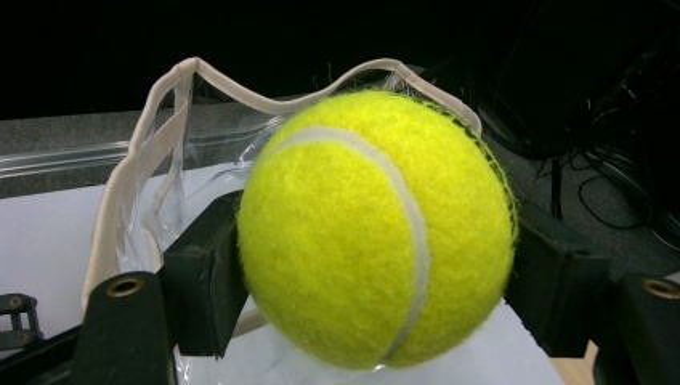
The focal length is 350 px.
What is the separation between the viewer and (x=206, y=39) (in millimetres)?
1151

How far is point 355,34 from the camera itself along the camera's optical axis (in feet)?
4.115

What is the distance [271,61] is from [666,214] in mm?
1699

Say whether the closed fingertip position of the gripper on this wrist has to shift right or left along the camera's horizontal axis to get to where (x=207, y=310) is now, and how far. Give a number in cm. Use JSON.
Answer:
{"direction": "left", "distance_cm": 3.5}

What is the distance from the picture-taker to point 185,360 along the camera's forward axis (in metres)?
0.295

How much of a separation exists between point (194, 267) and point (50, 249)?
0.366m

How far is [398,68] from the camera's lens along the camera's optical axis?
1.121 feet

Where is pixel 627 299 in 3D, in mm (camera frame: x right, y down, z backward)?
(51, 19, -61)

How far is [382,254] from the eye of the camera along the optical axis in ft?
0.205

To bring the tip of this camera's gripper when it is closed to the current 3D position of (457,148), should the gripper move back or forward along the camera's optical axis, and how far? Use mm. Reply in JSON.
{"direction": "back", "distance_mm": 44}

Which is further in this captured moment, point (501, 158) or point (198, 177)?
point (501, 158)

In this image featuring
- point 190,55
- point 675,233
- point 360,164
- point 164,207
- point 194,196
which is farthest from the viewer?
point 675,233

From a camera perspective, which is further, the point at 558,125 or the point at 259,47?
the point at 558,125

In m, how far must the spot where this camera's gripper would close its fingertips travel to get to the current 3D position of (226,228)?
0.048

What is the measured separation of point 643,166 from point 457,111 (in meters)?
1.757

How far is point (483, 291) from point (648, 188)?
195.1cm

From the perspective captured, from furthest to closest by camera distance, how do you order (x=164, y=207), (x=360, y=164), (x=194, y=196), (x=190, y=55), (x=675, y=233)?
(x=675, y=233)
(x=190, y=55)
(x=194, y=196)
(x=164, y=207)
(x=360, y=164)

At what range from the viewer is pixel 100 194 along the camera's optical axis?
0.373 m

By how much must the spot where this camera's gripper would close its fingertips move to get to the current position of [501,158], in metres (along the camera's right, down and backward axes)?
(0.690, -0.154, -1.390)

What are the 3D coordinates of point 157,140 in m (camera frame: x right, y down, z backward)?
(-0.120, -0.034, -0.229)

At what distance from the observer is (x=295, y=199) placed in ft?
0.219

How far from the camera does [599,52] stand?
1.156 m

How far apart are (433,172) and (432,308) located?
0.085 ft

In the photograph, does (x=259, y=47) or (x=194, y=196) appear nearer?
(x=194, y=196)

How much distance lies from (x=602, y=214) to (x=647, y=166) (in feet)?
1.280

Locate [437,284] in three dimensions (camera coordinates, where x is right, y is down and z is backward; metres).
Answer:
(0.018, 0.017, -0.065)

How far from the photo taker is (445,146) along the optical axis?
0.068 metres
